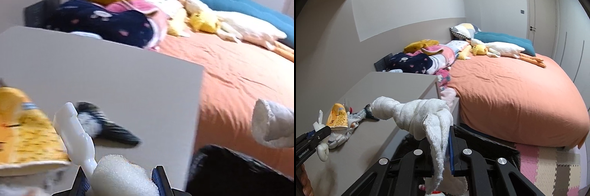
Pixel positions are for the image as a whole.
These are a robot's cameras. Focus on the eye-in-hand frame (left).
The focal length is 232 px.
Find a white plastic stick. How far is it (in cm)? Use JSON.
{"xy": [75, 131], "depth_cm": 13.3}
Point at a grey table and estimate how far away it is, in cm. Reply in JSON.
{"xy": [83, 72], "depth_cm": 39.3}
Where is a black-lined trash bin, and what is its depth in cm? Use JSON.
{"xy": [263, 184], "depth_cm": 36.1}
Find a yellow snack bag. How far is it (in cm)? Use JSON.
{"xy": [11, 139], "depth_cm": 19.3}
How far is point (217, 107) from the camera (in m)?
0.838
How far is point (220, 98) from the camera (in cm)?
86.7
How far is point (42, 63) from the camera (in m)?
0.406
